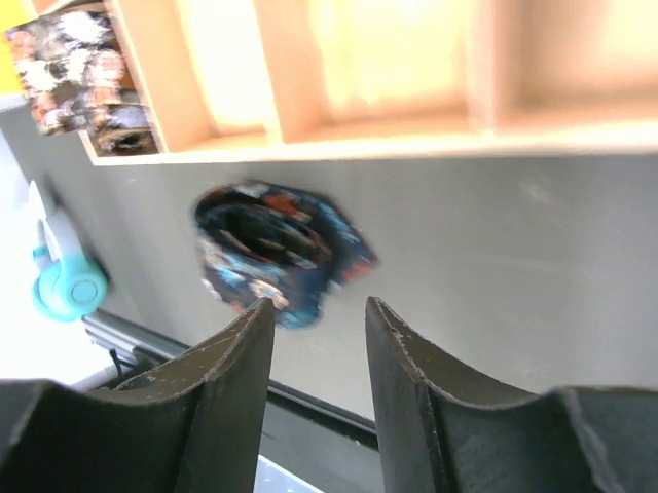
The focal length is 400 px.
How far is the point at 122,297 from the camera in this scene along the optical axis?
1.948ft

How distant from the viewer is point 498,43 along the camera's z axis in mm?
148

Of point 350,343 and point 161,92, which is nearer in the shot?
point 161,92

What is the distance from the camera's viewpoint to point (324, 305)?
1.092ft

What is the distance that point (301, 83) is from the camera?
224 mm

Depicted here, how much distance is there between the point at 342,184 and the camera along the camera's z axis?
26.6cm

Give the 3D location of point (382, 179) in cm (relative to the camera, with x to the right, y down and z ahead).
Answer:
(3.3, -4.3, 24.7)

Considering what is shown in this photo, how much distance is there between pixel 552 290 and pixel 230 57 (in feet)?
0.805

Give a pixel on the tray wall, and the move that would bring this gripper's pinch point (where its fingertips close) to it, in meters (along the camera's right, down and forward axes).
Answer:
(411, 144), offset (0.039, -0.066, 0.025)

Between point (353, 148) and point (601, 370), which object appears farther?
point (601, 370)

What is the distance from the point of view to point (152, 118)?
27.1cm

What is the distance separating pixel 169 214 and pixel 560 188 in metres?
0.351

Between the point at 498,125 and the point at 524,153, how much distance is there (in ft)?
0.156

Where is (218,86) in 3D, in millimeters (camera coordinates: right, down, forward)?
(-79, -117, 286)

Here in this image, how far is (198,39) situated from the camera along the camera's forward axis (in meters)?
0.276

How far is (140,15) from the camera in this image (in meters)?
0.254

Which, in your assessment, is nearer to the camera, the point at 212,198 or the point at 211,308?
the point at 212,198

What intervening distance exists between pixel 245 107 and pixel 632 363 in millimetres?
279

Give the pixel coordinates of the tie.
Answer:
[272, 252]
